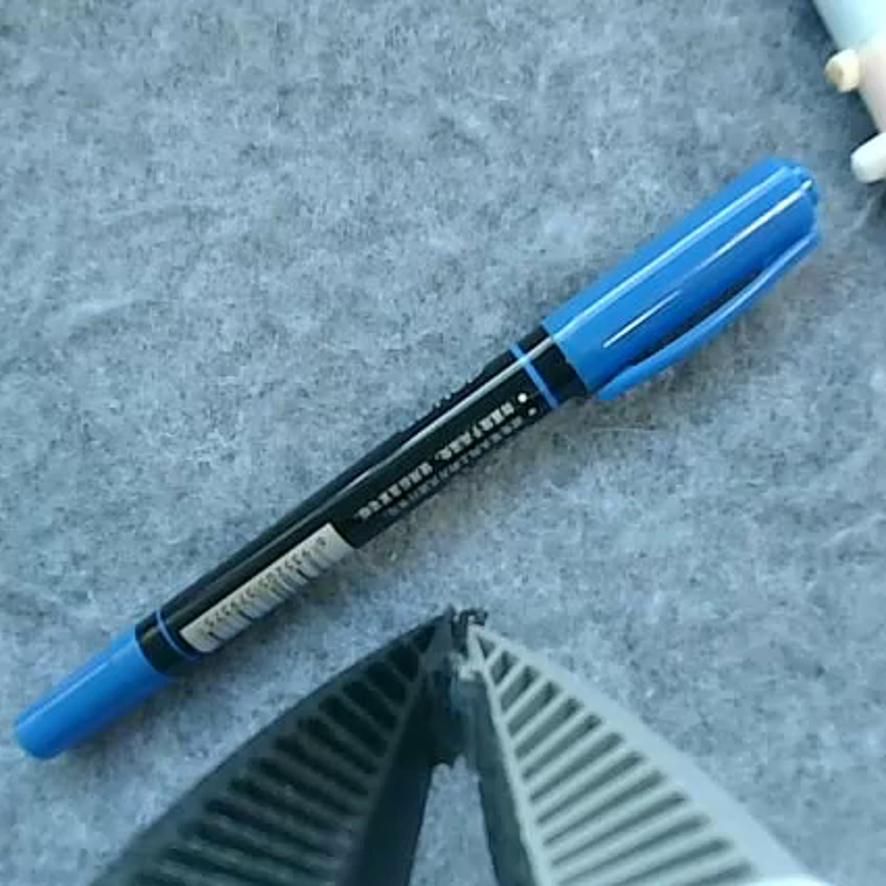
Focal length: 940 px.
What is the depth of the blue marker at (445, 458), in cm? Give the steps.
True span ≈ 13.7 cm
Edges: (37, 756), (814, 191)
Span in the image = √((814 - 37)² + (756 - 191)²) = 961 px
Distance from the camera = focal length × true span / span in the image = 940 × 13.7 / 961 = 13.4 cm
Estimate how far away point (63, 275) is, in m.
0.16
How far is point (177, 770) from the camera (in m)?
0.15
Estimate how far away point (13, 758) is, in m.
0.15
